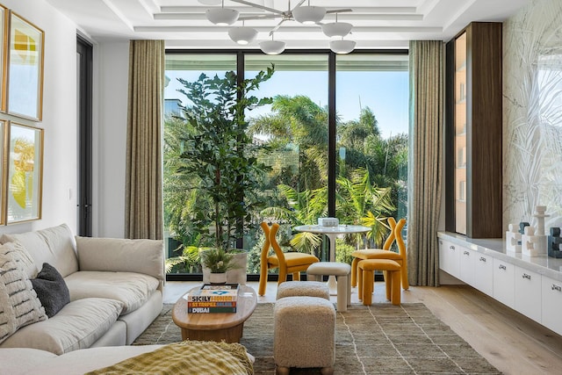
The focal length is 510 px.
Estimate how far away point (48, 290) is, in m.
3.025
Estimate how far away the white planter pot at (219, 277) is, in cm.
388.7
